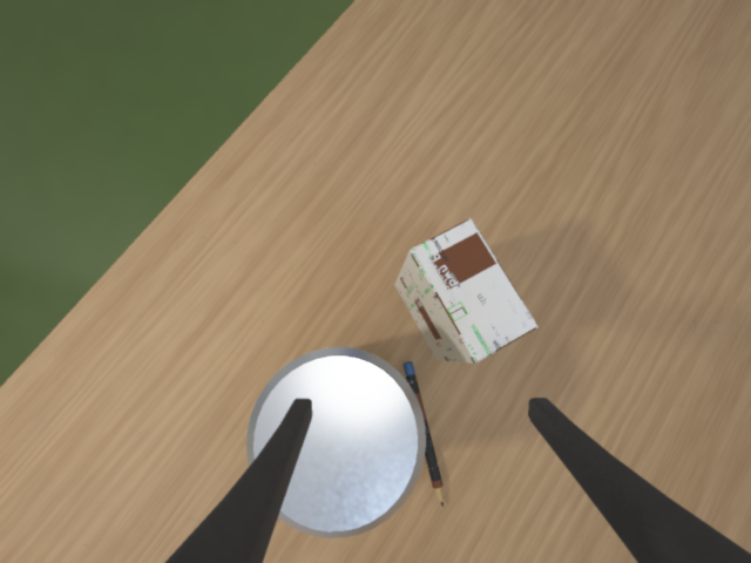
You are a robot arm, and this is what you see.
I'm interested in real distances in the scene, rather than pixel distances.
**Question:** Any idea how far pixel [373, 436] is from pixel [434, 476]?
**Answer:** about 12.1 centimeters

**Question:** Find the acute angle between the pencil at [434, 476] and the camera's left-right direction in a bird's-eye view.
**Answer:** about 77°

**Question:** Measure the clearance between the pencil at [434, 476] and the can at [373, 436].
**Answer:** about 0.7 centimeters

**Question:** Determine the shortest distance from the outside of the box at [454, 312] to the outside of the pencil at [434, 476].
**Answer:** about 1.6 centimeters

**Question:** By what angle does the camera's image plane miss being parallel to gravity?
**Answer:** about 78°

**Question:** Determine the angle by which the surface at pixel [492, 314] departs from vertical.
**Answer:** about 90°

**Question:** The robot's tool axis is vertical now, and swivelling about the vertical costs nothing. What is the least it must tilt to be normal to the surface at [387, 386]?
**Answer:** about 0°

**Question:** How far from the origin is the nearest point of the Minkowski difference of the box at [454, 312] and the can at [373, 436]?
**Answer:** about 3.3 centimeters

